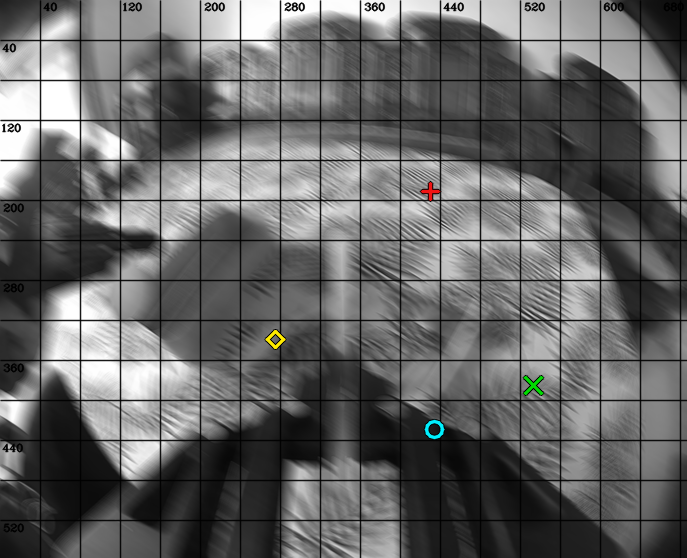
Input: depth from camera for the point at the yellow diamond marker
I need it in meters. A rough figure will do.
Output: 0.25 metres
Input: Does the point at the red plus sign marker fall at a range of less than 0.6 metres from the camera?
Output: yes
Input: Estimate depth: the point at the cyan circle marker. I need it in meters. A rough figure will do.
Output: 0.07 metres
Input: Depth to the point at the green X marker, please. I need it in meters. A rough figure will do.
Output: 0.20 metres
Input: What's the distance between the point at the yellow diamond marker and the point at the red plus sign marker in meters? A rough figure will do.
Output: 0.38 metres
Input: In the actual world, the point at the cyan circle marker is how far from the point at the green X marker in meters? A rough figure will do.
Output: 0.22 metres
